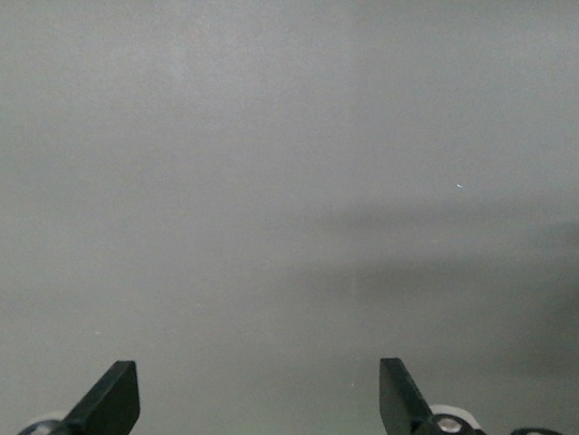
- How far would I have to move to get from the table at (x=260, y=396) to the surface at (x=344, y=247) in a straight line? In centimetres, please. Just the number.
= 26.8
- Is the surface at (x=508, y=317) at less than 130 cm from the camera? Yes or no?
= Yes.
- the surface at (x=342, y=126) or the table at (x=260, y=396) nearer to camera
= surface at (x=342, y=126)
- Which is nearer in depth, the surface at (x=182, y=48) or the surface at (x=568, y=339)?
= surface at (x=182, y=48)
- how far away is the surface at (x=344, y=247) from the camera in this shot
In centimetres, please. Just the number.
= 56.5
- Tell me how far into the scene the surface at (x=103, y=417) sits, measured from the camera. In centimetres, please. Just the number.
= 12.1
